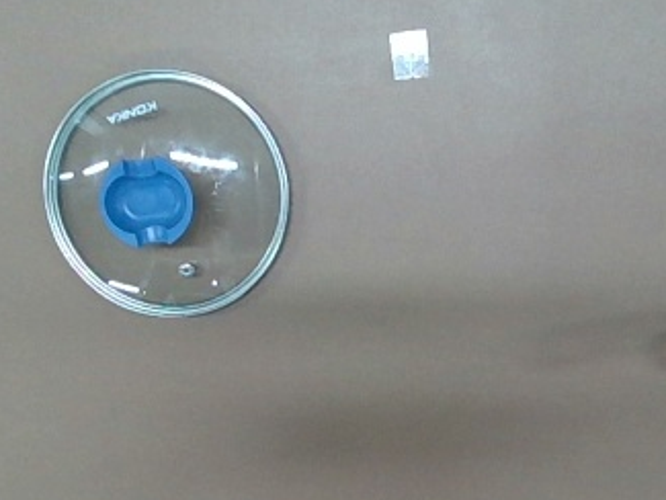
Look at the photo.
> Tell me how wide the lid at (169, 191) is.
My estimate is 169 millimeters.
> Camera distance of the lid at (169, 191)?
It's 503 millimeters away.
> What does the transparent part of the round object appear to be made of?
Clear glass
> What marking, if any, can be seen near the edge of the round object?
The brand name "KONKA" is printed in white letters and appears upside down.
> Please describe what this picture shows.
The picture shows a round, transparent pot lid with a blue knob lying on a plain brownish surface, with a small whitish rectangular patch nearby.
